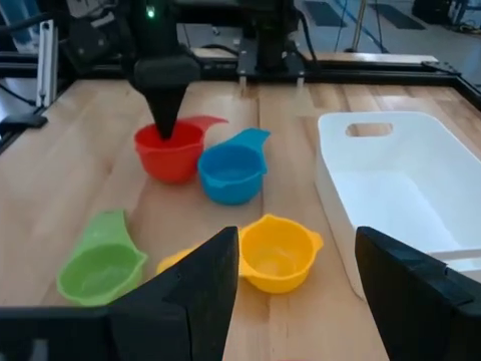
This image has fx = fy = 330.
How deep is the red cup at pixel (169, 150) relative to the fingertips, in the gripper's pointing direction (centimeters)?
24.9 centimeters

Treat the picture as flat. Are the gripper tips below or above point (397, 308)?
Above

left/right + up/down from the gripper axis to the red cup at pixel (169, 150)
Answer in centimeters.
12.2 centimeters left, 3.5 centimeters down

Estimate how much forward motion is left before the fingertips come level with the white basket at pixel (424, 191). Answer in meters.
0.266 meters

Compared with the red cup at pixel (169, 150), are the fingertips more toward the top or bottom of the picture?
Bottom

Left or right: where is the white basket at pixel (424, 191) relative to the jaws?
Right

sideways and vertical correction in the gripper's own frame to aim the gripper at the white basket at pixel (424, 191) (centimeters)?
17.4 centimeters right, 8.9 centimeters down

